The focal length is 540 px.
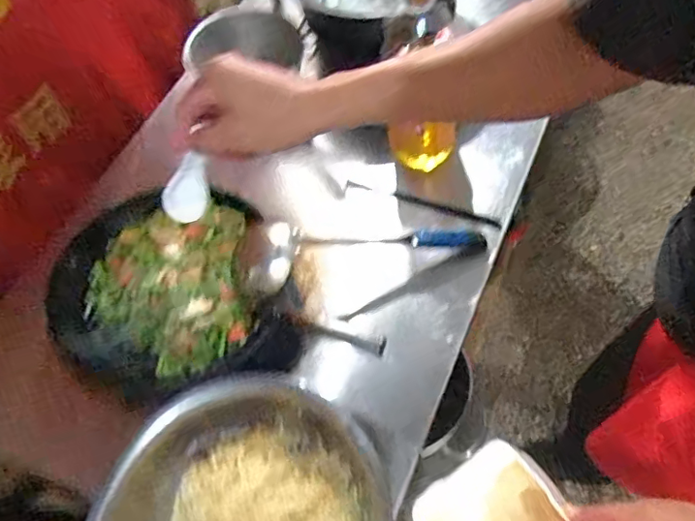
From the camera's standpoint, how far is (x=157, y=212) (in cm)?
88.4

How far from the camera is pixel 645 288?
1.544m

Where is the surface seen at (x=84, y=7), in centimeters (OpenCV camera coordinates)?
(-49.0, -48.0, 113.0)

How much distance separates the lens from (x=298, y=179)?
912 millimetres

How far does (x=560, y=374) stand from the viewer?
4.804 feet

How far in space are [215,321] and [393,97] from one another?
1.388ft

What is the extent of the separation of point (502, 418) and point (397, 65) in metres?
1.197

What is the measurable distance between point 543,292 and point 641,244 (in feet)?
1.198

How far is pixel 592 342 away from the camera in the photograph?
1.490 metres

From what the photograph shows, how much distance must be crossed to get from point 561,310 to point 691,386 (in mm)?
1089

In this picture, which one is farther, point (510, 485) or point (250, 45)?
point (250, 45)

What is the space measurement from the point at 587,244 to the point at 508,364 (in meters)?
0.512

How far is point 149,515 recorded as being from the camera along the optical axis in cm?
74.9

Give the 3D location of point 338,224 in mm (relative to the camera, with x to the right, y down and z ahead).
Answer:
(-12, -62, 954)

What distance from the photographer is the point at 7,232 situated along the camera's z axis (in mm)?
1013

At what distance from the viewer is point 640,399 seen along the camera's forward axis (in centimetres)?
61.2

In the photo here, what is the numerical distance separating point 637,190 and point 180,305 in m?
1.585

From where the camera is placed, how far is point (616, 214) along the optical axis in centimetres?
171.8

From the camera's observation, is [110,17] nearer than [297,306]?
No

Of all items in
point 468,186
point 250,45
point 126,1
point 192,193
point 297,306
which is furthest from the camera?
point 126,1

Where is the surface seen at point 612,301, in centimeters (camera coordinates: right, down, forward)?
(79.5, 12.3, 154.5)

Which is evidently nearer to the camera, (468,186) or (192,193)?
(192,193)

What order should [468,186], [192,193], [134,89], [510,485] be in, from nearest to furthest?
[510,485], [192,193], [468,186], [134,89]
